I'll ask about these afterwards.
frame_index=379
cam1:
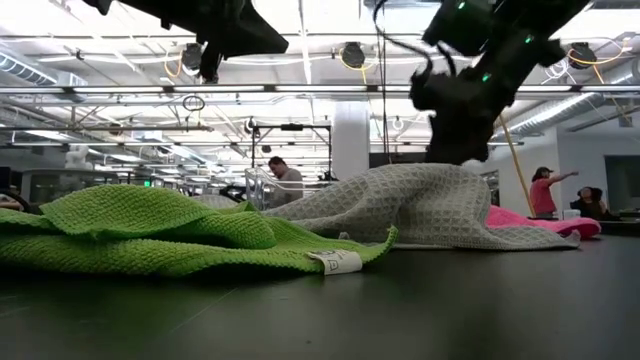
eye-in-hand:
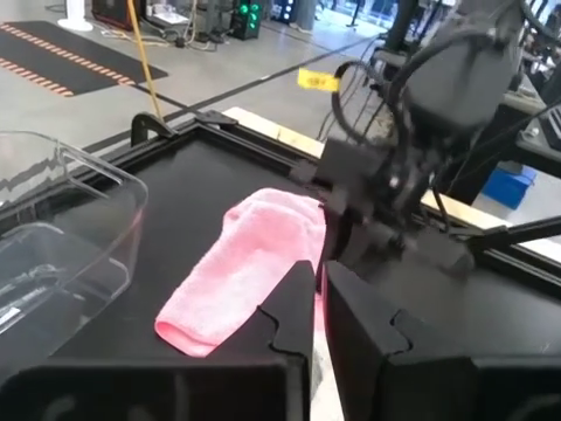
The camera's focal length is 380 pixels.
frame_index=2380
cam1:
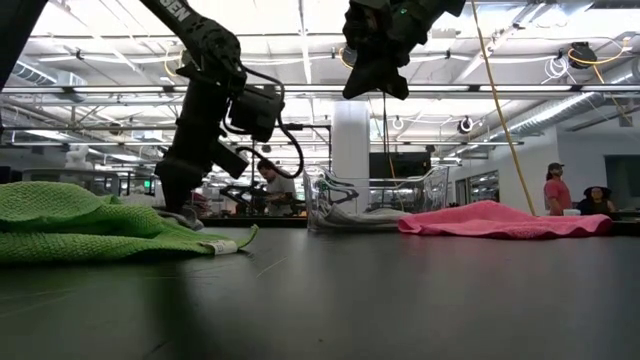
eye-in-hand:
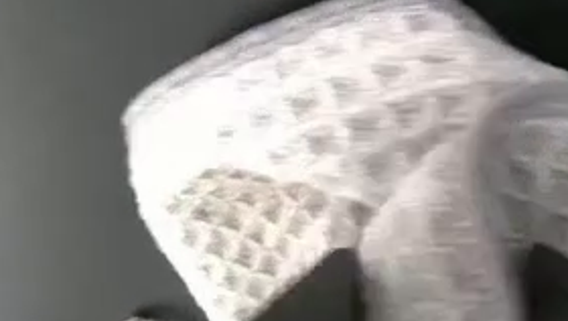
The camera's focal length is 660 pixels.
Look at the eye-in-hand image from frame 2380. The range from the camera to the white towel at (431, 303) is 8.9 cm.
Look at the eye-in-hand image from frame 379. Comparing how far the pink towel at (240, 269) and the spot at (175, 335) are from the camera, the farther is the pink towel at (240, 269).
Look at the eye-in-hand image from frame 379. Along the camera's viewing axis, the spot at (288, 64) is 444.4 cm out.
